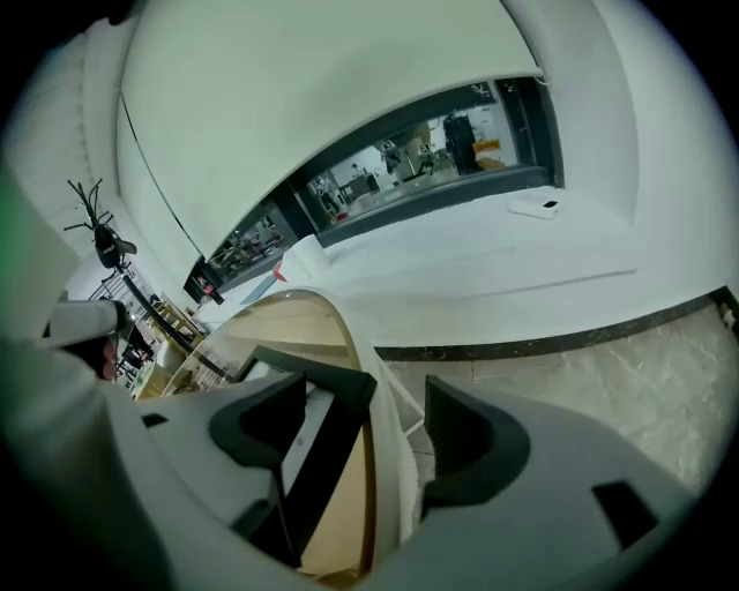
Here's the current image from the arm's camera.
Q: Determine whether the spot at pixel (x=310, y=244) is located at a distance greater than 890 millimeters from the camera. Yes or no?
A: No
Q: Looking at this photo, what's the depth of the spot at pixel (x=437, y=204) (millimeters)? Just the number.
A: 483
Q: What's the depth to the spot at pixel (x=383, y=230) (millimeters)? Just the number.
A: 547
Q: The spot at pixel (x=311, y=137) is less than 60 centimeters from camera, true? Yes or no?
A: Yes
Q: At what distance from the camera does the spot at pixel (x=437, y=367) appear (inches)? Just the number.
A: 19.5
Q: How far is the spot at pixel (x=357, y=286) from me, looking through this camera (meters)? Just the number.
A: 0.365
